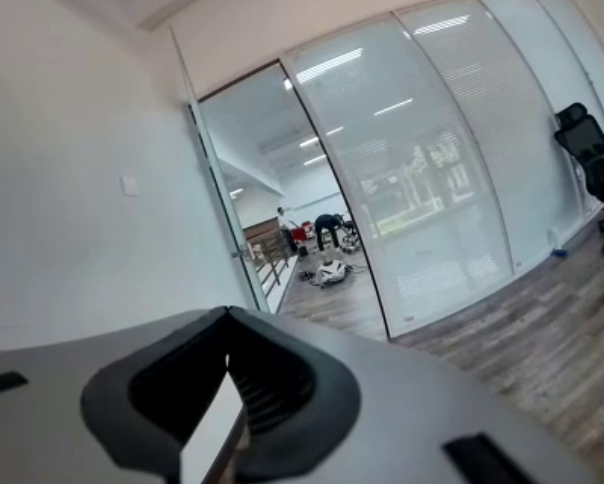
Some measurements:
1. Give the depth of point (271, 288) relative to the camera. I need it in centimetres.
363.8 centimetres
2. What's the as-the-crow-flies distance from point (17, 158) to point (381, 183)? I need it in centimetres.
193.1 centimetres
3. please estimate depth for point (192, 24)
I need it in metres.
1.402 metres
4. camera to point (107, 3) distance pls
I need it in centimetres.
66.7 centimetres
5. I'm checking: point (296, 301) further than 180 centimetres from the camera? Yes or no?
Yes
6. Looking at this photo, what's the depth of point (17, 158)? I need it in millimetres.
294 millimetres
